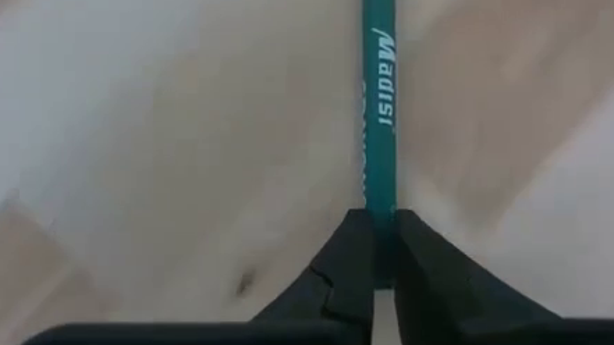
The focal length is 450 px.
Give me the range from the camera to the green pen at column 382, row 64. -> 0.092 metres
Give me the range from the camera to point column 425, row 319. -> 0.068 metres
Give me the range from the camera to the shaft at column 376, row 194. -> 0.094 metres
Give me the range from the camera to point column 197, row 242. -> 0.097 metres
Give me the range from the camera to point column 444, row 116. -> 0.095 metres
